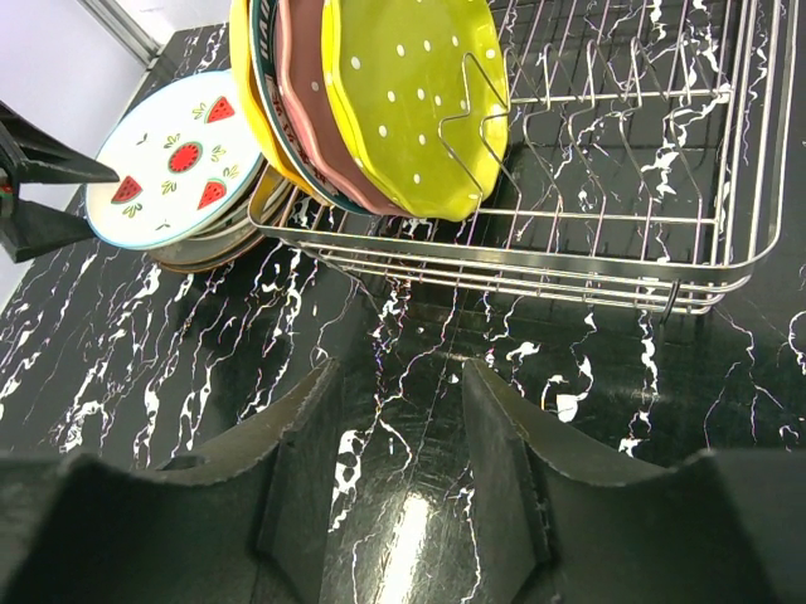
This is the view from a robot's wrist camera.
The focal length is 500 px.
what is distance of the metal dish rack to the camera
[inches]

I'd say 14.6 inches.

